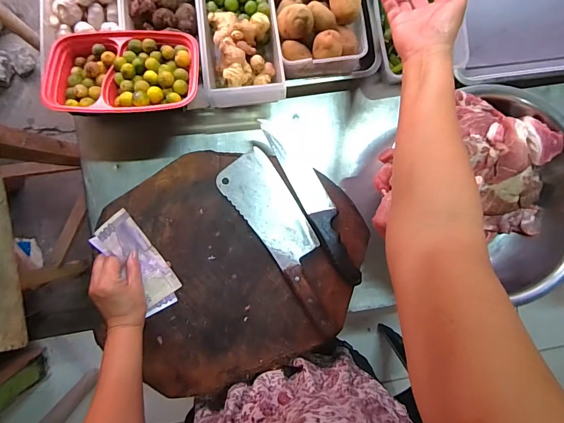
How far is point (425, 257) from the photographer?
13.19 inches

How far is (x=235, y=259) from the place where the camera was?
0.597m

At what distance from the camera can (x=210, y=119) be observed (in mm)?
692

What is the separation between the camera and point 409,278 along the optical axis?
345 millimetres

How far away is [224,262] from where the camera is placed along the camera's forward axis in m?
0.594

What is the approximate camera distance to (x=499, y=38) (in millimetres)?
732

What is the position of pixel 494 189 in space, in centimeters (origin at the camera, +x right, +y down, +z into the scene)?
(37.5, -3.8, 63.1)

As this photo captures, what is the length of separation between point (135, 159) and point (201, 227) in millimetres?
207

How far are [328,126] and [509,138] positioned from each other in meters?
0.312

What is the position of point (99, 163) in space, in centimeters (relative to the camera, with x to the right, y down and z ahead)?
(-34.0, -8.9, 66.7)

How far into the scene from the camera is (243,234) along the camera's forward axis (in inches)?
23.56

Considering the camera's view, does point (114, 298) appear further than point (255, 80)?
No

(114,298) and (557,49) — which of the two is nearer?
(114,298)

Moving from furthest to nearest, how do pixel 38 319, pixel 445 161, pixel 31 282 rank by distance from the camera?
pixel 38 319 > pixel 31 282 > pixel 445 161

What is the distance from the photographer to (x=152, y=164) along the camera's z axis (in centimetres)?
68.0

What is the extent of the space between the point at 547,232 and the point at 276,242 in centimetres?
55.2

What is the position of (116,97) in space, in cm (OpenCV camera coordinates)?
(-24.1, -16.5, 52.0)

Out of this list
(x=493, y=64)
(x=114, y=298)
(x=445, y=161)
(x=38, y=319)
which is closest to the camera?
(x=445, y=161)

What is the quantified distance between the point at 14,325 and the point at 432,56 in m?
0.665

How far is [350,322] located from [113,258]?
3.321 feet

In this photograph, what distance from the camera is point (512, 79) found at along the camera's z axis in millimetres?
680

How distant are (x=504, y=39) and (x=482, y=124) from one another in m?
0.296
